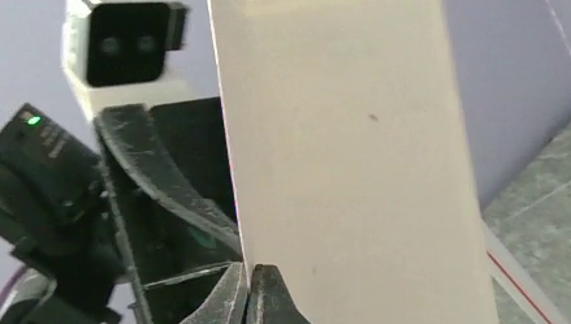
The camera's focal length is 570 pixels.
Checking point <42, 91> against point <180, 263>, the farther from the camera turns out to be point <42, 91>.
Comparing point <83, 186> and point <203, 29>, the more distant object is point <203, 29>.
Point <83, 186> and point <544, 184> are 71 centimeters apart.
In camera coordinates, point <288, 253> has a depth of 18 centimeters.
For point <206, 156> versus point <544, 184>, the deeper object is point <544, 184>.
